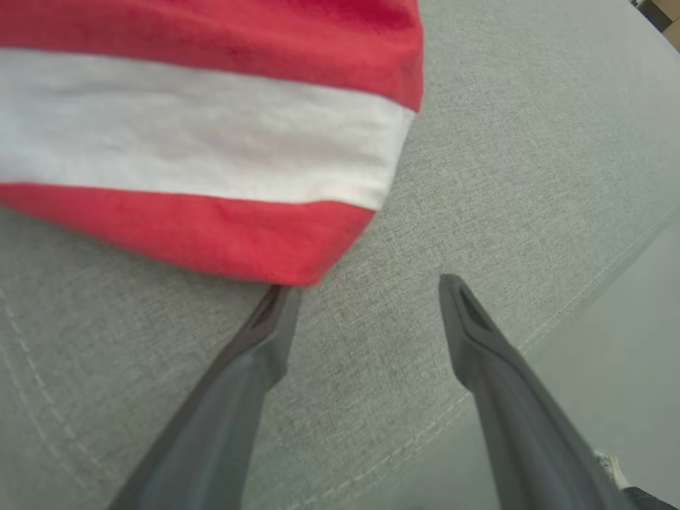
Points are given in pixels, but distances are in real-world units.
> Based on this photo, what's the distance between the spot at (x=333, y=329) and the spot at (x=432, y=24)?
Around 21.0 centimeters.
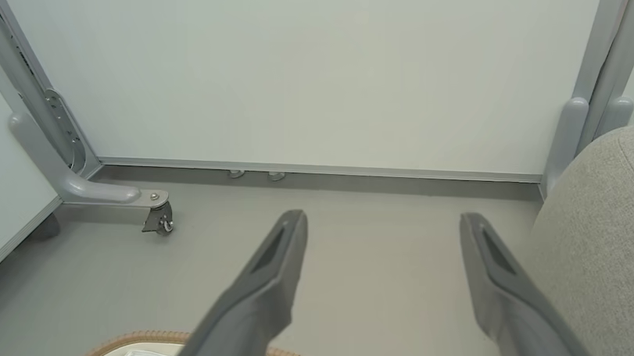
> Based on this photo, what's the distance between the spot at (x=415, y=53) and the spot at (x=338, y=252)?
Around 36.3 centimeters.
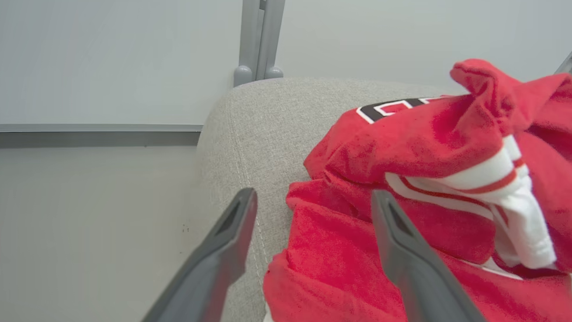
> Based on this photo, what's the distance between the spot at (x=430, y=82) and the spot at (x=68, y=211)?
Around 93.0 centimeters.
